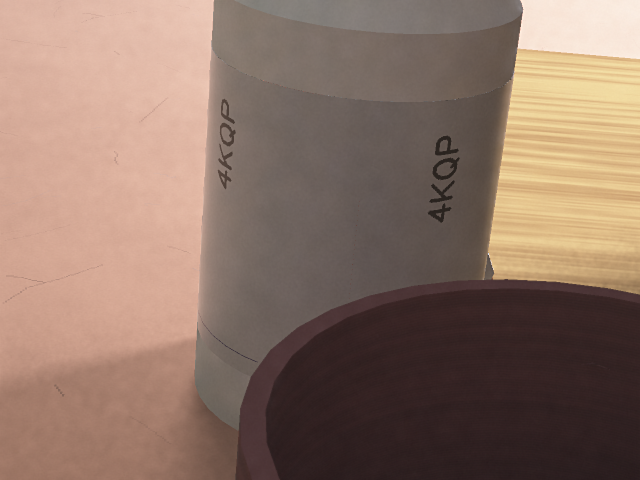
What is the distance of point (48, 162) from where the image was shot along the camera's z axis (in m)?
0.44

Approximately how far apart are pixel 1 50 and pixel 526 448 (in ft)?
1.27

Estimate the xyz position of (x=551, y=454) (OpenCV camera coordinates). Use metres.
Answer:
(0.036, 0.033, 0.208)

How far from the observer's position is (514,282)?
0.20m

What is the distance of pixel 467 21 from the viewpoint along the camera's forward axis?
0.26 meters

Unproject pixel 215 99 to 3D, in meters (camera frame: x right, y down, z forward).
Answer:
(-0.022, -0.029, 0.284)

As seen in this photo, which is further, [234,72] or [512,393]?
[234,72]

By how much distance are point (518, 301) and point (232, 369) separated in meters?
0.11

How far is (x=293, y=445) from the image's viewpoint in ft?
0.59

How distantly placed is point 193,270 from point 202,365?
6.8 cm

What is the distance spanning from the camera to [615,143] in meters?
0.50

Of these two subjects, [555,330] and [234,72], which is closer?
[555,330]

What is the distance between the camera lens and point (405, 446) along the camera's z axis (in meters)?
0.20

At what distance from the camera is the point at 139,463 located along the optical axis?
28.7cm

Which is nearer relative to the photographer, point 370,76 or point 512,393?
point 512,393

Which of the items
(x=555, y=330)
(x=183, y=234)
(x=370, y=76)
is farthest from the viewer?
(x=183, y=234)

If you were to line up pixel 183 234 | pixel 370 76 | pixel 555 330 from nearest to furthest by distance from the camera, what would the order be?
pixel 555 330 → pixel 370 76 → pixel 183 234

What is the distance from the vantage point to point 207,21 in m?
0.61

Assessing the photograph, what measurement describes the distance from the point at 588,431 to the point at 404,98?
0.08 m

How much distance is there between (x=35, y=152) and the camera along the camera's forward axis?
0.45 meters

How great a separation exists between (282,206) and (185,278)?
0.329ft

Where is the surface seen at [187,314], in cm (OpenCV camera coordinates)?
(-3.4, 1.9, 35.1)

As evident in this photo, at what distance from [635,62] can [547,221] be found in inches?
7.98
